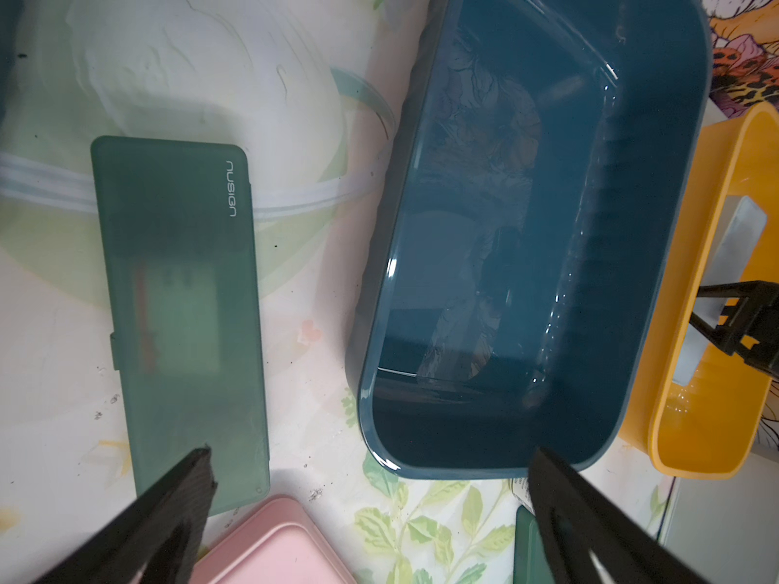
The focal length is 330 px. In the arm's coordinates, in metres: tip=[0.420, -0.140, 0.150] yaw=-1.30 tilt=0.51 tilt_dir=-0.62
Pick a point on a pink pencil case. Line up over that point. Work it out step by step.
Pink pencil case: at (276, 548)
Spot straight below the gripper: (292, 331)
Gap right in the picture ~ -0.021 m
Gap up in the picture ~ -0.121 m
Picture right, in the arm's axes = (cos(yaw), sin(yaw)) = (cos(-1.30), sin(-1.30)) = (0.267, -0.964)
Picture up, in the arm's axes = (-sin(yaw), cos(yaw)) = (0.964, 0.267)
Move = gap right * picture right + gap up * picture up = -0.021 * (0.267, -0.964) + (-0.121) * (0.964, 0.267) = (-0.122, -0.012) m
Target = tip + move = (0.420, -0.140) + (-0.122, -0.012) = (0.298, -0.152) m
Distance to move = sqrt((-0.122)**2 + (-0.012)**2) = 0.123 m
Already lined up (within 0.02 m)? 0.123 >= 0.02, so no
